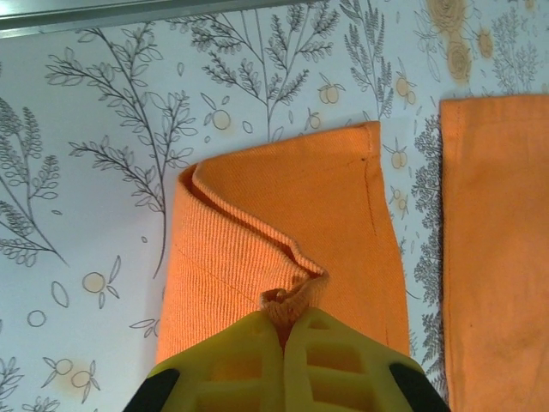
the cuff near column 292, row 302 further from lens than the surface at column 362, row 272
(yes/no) No
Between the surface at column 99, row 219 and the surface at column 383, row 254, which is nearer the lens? The surface at column 99, row 219
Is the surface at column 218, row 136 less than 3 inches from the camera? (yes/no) No
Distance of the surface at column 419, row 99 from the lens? 8.9 inches
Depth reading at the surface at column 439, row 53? 9.2 inches
